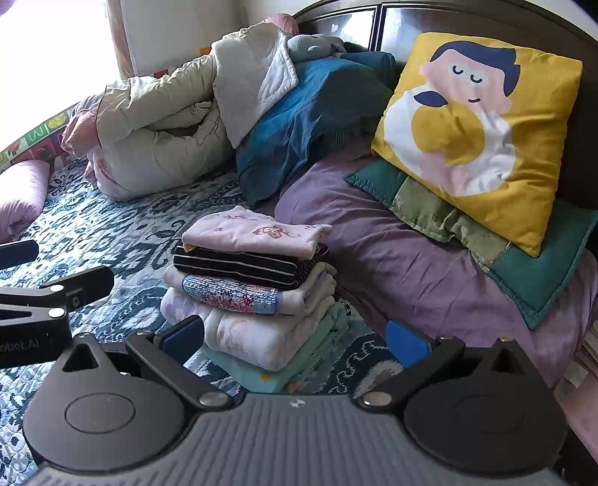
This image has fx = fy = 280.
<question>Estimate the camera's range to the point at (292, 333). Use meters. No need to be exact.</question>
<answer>0.31</answer>
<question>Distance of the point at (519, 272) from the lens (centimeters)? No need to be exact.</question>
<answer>30</answer>
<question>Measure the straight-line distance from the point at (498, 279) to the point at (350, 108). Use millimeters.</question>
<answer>429</answer>
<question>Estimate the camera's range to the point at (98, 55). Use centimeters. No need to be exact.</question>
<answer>105</answer>
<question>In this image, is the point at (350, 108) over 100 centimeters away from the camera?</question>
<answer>No.</answer>
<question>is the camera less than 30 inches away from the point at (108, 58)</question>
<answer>No.</answer>
